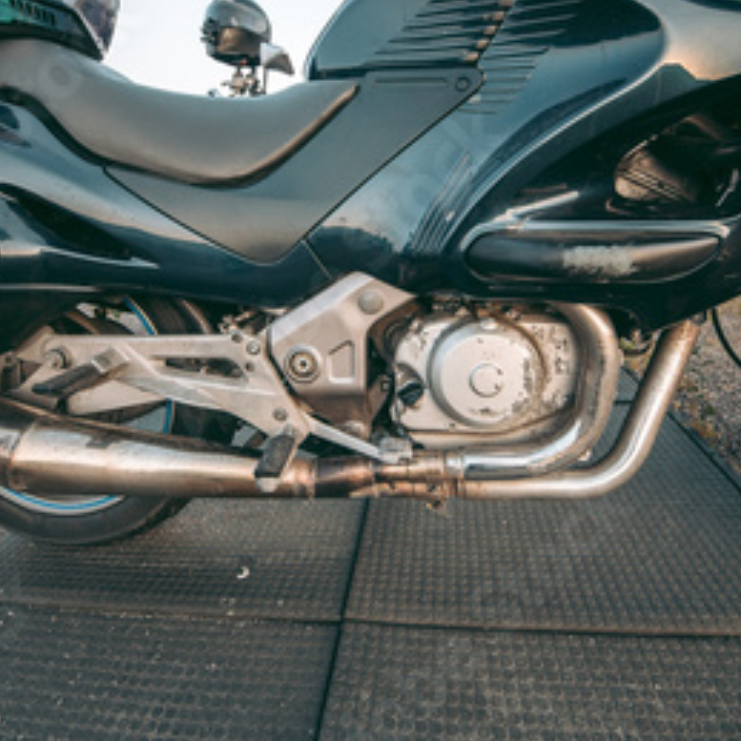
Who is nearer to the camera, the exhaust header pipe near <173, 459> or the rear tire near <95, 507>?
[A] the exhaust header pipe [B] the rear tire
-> [A] the exhaust header pipe
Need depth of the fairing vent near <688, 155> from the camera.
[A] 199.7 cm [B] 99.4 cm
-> [B] 99.4 cm
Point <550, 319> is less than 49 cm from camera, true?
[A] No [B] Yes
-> [A] No
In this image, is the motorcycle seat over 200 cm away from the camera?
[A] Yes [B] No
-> [B] No
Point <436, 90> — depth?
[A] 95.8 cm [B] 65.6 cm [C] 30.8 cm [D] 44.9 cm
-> [A] 95.8 cm
